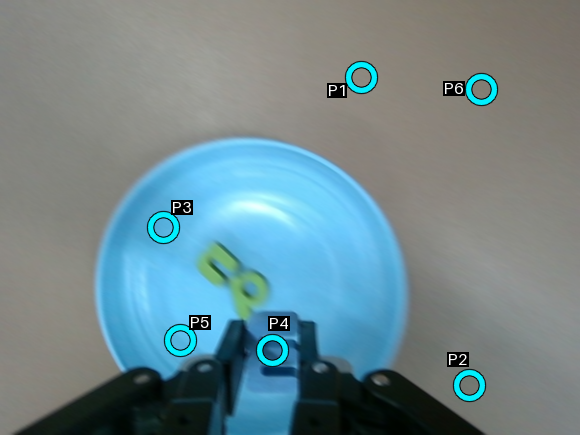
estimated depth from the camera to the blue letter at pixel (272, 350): 142mm
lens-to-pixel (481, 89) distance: 234mm
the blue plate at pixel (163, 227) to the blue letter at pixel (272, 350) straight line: 134mm
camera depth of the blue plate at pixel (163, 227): 239mm
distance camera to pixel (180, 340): 248mm
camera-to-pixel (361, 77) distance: 235mm
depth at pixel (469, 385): 253mm
